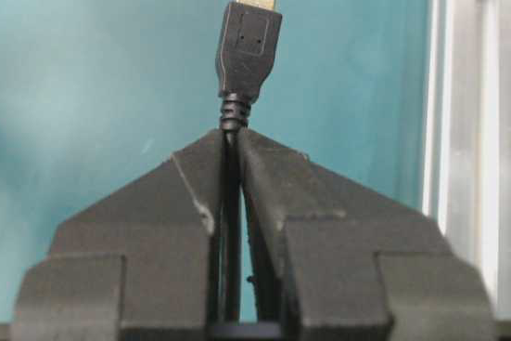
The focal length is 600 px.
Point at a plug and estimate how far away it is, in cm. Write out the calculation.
Pixel: (249, 48)
Edges: (219, 45), (274, 55)
Span in pixels = √((274 − 219)² + (55 − 45)²) = 56 px
True span ≈ 1.5 cm
Depth = focal length × true span ÷ span in pixels = 600 × 1.5 ÷ 56 = 16.1 cm
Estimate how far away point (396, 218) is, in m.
0.082
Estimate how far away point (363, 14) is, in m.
0.265
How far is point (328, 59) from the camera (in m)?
0.258
